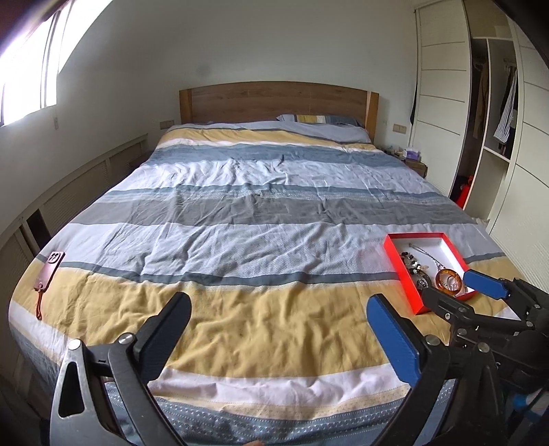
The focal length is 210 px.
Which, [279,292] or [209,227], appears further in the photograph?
[209,227]

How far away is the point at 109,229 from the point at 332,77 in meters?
2.013

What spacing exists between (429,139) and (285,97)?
4.679 feet

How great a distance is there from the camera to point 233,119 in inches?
66.36

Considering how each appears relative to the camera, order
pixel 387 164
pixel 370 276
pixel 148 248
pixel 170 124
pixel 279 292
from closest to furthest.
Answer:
1. pixel 279 292
2. pixel 370 276
3. pixel 148 248
4. pixel 387 164
5. pixel 170 124

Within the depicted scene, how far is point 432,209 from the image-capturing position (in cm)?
67.0

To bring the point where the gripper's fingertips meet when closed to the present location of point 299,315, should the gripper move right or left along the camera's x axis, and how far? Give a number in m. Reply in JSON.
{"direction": "right", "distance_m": 0.034}

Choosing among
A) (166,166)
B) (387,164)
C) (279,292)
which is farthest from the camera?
(387,164)

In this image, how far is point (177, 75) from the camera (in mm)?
1403

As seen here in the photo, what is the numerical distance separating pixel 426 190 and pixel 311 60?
1526mm

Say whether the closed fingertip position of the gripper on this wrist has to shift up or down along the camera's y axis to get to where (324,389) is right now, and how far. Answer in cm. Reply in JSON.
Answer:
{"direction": "down", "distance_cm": 17.9}

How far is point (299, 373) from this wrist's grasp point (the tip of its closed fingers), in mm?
203

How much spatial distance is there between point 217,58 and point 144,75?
76.9cm

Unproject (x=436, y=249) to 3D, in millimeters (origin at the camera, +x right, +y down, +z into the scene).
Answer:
(432, 45, 464)

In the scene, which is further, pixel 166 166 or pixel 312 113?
pixel 312 113

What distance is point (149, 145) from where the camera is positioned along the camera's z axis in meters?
1.798

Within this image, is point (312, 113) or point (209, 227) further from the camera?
point (312, 113)

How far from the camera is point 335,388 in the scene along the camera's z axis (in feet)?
0.757

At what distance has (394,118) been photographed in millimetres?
1707

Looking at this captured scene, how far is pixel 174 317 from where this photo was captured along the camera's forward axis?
0.291 ft

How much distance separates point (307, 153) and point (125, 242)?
1.038 m

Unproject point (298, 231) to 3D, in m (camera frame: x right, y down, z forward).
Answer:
(0.047, -0.006, 0.523)

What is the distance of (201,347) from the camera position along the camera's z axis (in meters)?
0.271

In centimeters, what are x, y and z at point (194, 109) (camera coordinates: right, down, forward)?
(-78.2, -114.7, 160.8)

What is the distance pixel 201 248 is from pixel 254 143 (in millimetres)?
1037

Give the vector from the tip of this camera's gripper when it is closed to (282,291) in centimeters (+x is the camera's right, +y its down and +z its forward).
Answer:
(0.6, 6.9, 23.8)

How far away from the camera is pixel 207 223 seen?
1.790 feet
